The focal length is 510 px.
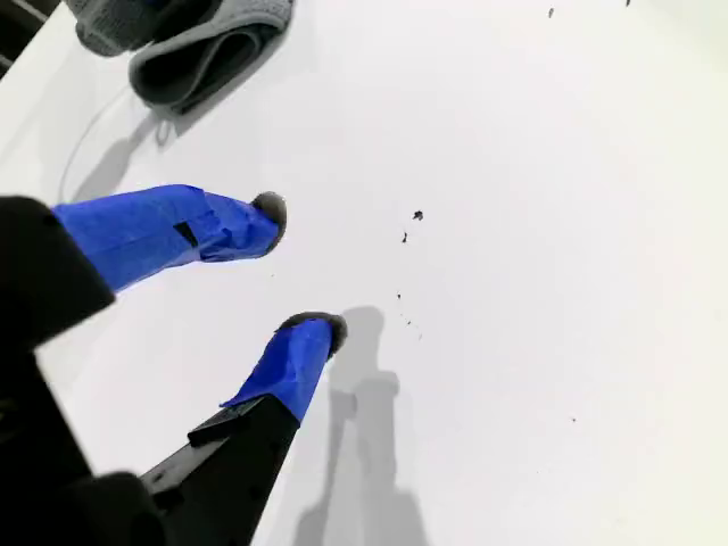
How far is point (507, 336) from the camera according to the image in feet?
0.477

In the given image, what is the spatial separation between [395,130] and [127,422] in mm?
171

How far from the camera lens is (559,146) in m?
0.156

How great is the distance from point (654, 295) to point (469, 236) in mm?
55

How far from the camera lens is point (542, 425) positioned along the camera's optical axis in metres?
0.132

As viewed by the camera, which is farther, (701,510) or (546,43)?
(546,43)

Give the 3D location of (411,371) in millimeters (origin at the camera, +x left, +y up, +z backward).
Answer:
(-13, -31, -160)

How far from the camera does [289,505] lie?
169 millimetres

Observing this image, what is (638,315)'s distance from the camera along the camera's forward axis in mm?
130

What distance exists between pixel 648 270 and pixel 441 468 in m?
0.076

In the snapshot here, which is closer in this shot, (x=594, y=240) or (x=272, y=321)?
(x=594, y=240)

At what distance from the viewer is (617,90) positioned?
0.497 feet

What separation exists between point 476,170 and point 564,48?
1.83 inches

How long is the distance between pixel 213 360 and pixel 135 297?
2.98 inches

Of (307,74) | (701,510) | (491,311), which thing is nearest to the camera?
(701,510)

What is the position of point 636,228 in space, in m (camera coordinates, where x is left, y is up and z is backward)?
(-0.071, 0.012, -0.137)

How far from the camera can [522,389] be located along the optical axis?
13.8cm

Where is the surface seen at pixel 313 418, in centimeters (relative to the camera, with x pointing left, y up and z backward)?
(1.9, -5.0, -17.5)

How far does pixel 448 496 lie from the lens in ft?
0.458

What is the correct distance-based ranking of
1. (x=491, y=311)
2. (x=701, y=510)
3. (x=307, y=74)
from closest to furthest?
(x=701, y=510)
(x=491, y=311)
(x=307, y=74)

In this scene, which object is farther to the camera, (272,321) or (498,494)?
(272,321)

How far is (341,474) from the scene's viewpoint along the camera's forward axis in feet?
0.530

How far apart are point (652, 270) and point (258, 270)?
0.474ft
